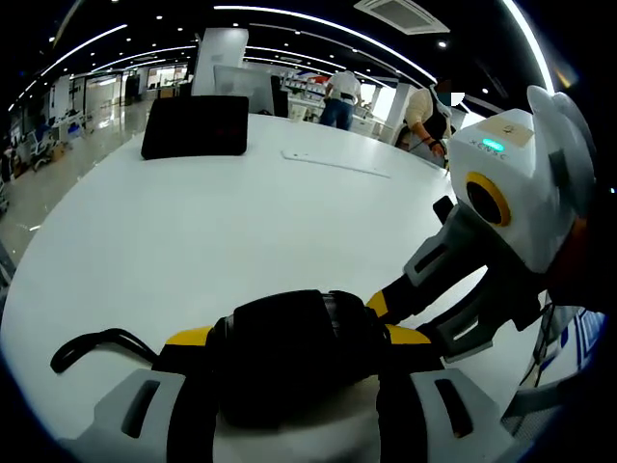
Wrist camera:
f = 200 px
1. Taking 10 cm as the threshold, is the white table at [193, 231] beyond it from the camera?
Yep
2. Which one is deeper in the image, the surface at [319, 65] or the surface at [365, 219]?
The surface at [319, 65] is farther.
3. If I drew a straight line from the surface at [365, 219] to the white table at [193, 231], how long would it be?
It's about 24.9 cm.
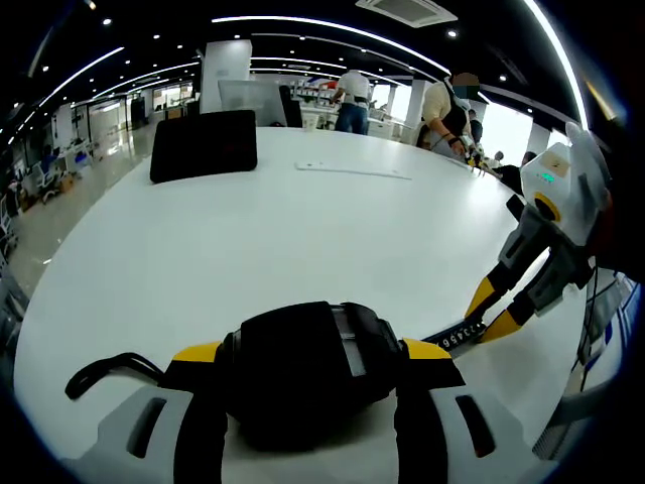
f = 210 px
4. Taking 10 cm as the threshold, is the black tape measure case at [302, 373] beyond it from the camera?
Nope
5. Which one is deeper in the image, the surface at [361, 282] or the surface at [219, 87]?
The surface at [219, 87] is farther.
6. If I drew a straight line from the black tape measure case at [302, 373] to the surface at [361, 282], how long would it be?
It's about 16.0 cm.
